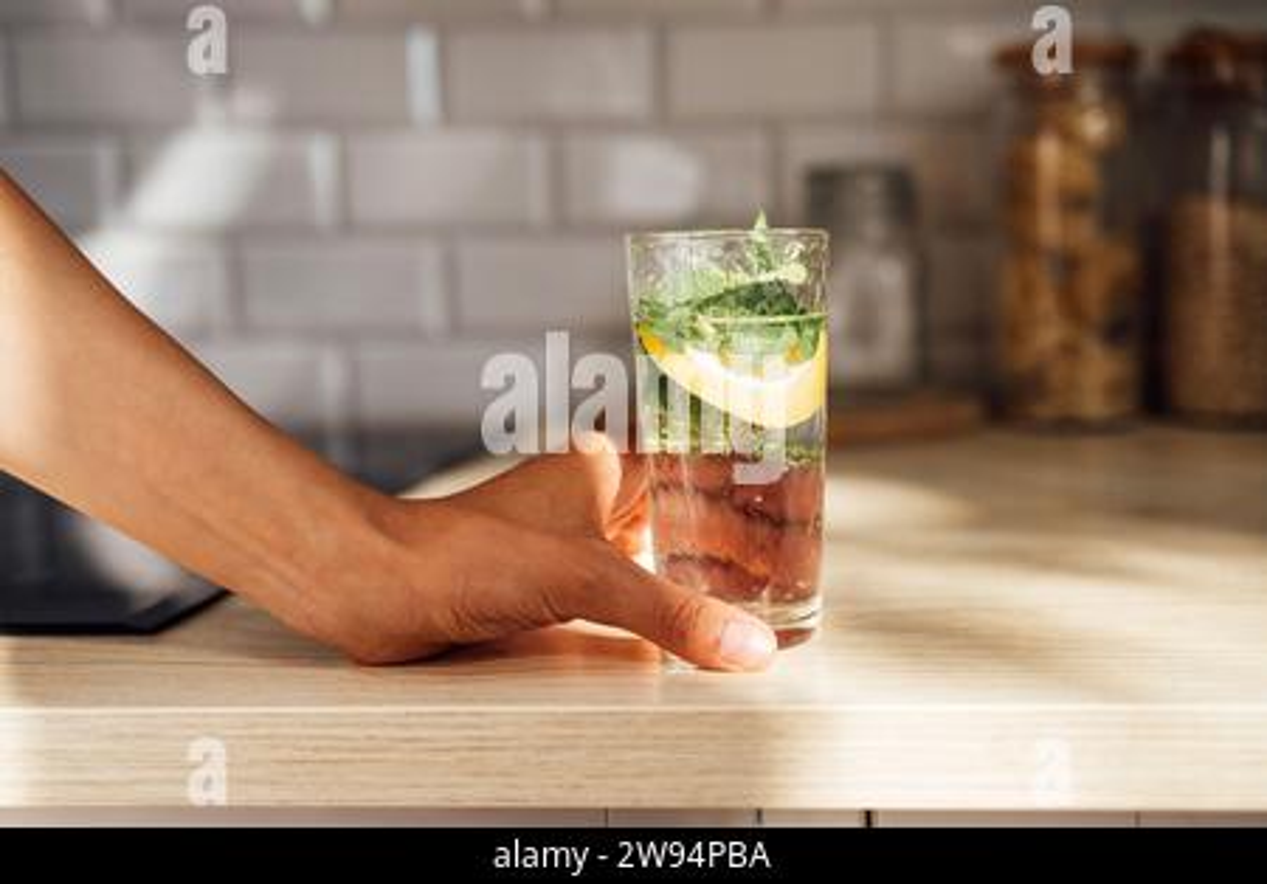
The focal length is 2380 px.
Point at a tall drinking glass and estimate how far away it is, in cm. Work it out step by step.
Position in the image: (736, 415)
Edge pixels: (719, 235), (781, 646)
Size in pixels = sqrt((781 - 719)**2 + (646 - 235)**2) = 416 px
True size ~ 14.1 cm
Distance = focal length * true size / size in pixels = 2380 * 14.1 / 416 = 80.7 cm
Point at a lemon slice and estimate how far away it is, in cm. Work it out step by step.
Position in the image: (747, 384)
Edge pixels: (651, 358), (823, 398)
Size in pixels = sqrt((823 - 651)**2 + (398 - 358)**2) = 177 px
True size ~ 5.9 cm
Distance = focal length * true size / size in pixels = 2380 * 5.9 / 177 = 79.3 cm
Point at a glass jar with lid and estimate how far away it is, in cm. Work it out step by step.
Position in the image: (1068, 240)
Edge pixels: (1068, 423), (1079, 40)
Size in pixels = sqrt((1079 - 1068)**2 + (423 - 40)**2) = 383 px
True size ~ 22.0 cm
Distance = focal length * true size / size in pixels = 2380 * 22.0 / 383 = 136.7 cm
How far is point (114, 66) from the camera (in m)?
1.49
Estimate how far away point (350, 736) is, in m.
0.74
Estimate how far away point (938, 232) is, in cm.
147.2
